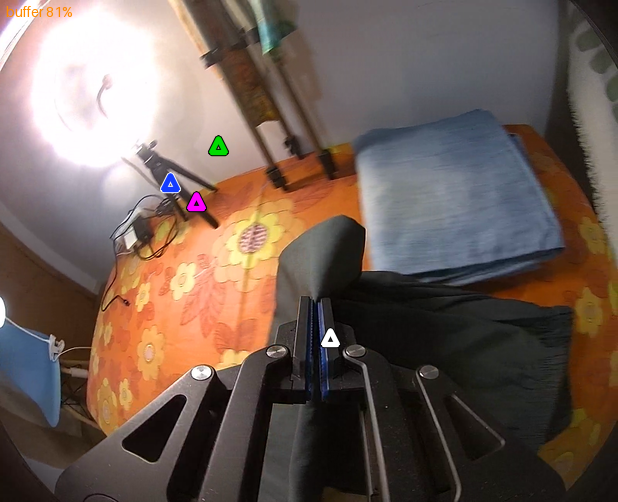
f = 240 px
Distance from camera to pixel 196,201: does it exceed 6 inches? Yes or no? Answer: Yes
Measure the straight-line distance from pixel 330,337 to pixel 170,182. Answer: 15.2 inches
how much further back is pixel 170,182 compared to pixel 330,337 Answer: 10.2 inches
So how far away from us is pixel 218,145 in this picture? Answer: 15.9 inches
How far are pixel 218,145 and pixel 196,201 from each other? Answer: 4.8 inches
